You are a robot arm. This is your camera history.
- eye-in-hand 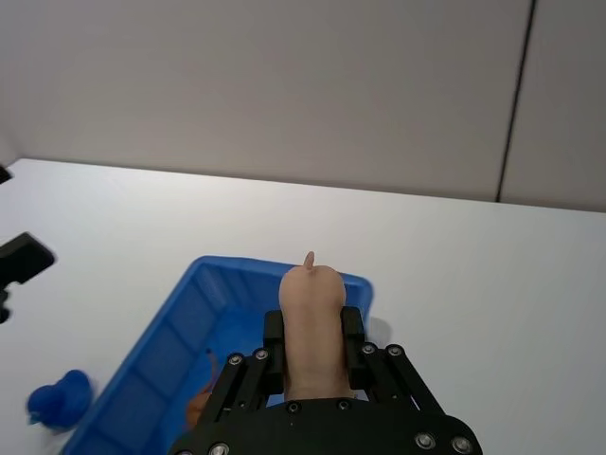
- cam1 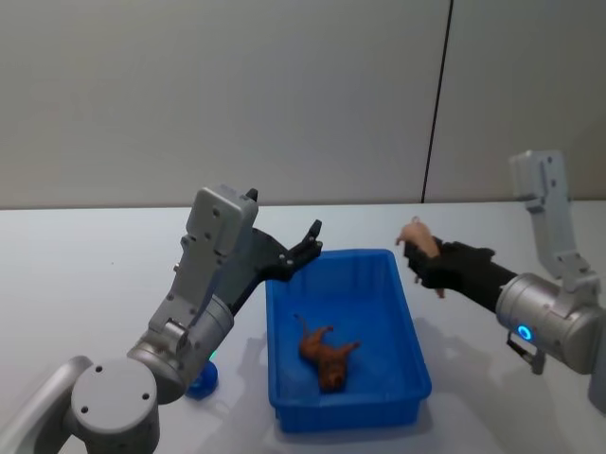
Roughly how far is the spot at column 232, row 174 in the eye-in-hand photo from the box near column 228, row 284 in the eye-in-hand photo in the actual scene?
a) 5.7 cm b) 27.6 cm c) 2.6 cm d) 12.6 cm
b
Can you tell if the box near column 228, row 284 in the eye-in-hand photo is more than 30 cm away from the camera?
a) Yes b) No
a
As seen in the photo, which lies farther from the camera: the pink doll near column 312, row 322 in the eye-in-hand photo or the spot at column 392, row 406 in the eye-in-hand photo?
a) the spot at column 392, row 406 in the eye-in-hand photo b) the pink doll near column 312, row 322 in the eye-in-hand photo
b
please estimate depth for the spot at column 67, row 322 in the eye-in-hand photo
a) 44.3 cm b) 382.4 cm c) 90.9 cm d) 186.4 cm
a
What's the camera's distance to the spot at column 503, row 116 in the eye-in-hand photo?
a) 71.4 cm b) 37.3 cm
b
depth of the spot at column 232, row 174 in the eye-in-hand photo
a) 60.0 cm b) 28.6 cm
a
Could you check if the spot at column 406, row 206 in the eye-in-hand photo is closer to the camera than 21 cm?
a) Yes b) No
b
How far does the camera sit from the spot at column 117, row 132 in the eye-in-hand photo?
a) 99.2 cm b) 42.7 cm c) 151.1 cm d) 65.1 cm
d
